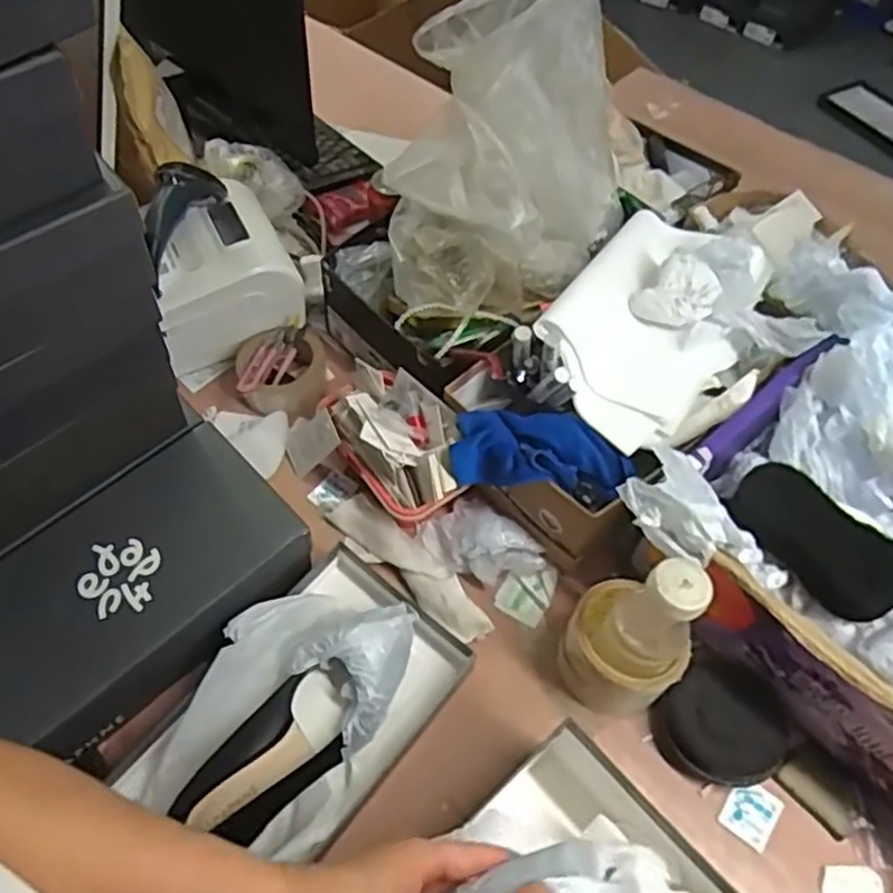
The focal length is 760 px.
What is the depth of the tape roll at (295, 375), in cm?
86.4
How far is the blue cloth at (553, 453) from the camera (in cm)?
69.9
